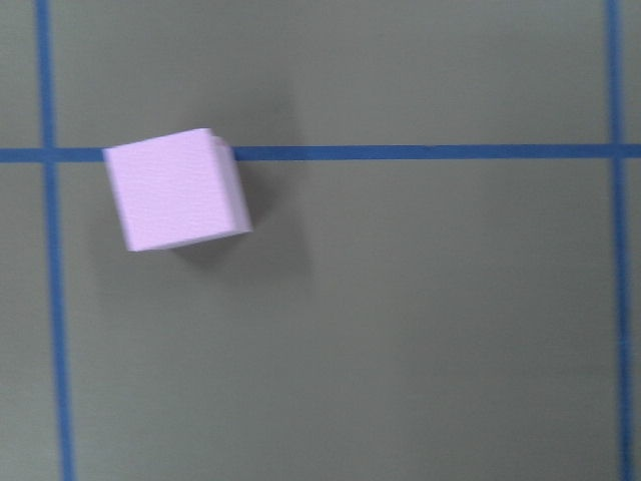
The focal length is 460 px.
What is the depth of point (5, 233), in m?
0.325
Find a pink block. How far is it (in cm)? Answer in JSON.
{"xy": [176, 187], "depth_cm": 25.9}
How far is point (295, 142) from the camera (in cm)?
32.0
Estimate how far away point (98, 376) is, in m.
0.328
